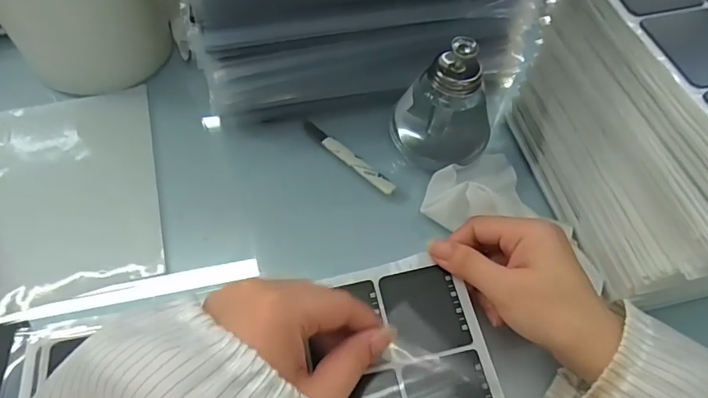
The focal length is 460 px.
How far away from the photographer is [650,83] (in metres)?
0.265

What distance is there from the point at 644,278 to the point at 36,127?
0.482 m

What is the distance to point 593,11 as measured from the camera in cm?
29.6

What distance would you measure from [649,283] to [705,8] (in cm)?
17.0

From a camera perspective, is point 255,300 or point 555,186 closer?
point 255,300

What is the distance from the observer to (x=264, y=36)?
0.355 m

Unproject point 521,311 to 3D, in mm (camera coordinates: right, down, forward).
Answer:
(100, 67, 276)

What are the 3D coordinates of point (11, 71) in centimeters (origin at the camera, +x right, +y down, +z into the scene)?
(-34.9, -13.0, 47.0)

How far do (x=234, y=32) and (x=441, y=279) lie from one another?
0.234 metres

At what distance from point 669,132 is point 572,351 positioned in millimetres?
133

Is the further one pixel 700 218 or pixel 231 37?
pixel 231 37

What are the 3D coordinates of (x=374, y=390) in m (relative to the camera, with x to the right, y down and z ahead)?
(0.012, 0.117, 0.283)

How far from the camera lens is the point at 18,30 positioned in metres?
0.373

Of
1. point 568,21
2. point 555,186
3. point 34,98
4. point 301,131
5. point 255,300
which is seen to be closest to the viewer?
point 255,300

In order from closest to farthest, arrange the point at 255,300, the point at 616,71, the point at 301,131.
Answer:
1. the point at 255,300
2. the point at 616,71
3. the point at 301,131

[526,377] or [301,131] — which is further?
[301,131]

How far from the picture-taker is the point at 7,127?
392 millimetres

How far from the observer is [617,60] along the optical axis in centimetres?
28.6

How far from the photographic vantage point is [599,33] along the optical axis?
0.966ft

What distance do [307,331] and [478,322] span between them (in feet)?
0.435

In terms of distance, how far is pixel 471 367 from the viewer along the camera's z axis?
0.287m

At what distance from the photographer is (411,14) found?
0.361m

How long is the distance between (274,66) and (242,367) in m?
0.248
